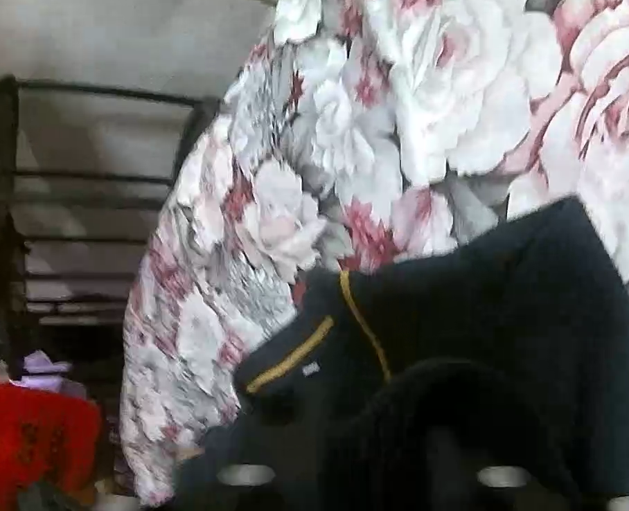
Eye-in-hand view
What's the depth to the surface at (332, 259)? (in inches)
Maybe 8.9in.
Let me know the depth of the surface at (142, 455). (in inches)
I'd estimate 21.3in.
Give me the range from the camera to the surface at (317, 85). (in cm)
Approximately 20.7cm.
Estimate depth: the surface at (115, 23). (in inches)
Around 23.7in.
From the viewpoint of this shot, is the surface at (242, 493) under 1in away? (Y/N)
N
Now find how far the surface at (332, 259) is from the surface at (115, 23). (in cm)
Close to 66.2cm.
